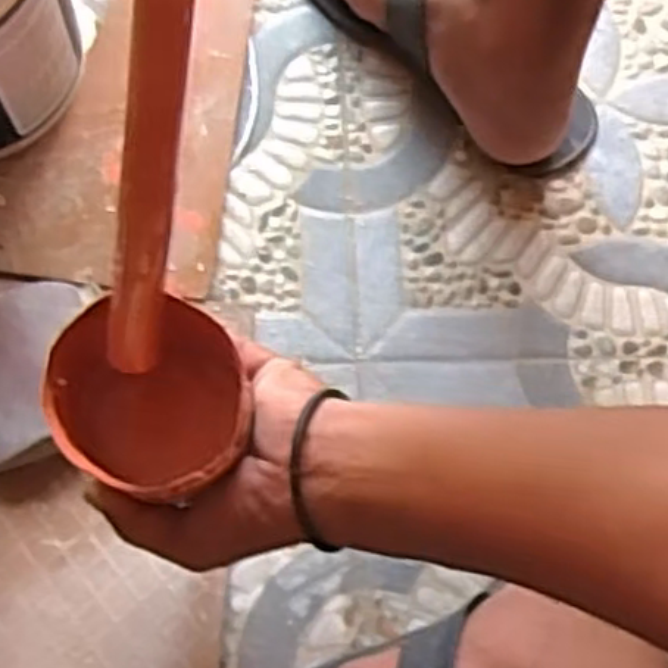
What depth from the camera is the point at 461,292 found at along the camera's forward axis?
0.70 m

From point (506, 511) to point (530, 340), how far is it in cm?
32.7

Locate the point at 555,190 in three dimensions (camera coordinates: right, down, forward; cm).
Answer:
(16.2, -10.7, 72.1)

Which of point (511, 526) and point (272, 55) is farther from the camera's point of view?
point (272, 55)

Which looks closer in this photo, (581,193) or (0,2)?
(0,2)

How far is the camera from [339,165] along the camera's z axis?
2.324 feet

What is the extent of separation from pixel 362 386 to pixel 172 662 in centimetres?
21.2

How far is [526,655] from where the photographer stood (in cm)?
54.1

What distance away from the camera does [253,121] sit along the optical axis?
0.70 metres

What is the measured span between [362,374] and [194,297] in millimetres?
127

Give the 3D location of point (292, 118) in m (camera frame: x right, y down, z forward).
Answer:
(-0.031, -0.162, 0.713)

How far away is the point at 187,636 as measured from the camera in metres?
0.62

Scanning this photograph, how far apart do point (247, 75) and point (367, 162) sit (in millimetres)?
111

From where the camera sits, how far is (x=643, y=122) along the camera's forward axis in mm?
742

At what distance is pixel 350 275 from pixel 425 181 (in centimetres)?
9.2

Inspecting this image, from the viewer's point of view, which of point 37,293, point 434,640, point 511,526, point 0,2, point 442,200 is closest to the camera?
point 511,526

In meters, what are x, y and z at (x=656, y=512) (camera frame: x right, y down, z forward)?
(0.107, 0.058, 0.343)

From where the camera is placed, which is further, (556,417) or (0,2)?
(0,2)

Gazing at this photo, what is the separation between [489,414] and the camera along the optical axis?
40.6 cm

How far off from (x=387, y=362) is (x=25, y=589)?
27.7 cm

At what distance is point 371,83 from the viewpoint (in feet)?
2.38

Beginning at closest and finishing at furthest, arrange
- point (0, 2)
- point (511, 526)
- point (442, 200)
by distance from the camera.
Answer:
point (511, 526)
point (0, 2)
point (442, 200)

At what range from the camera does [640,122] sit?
742 mm
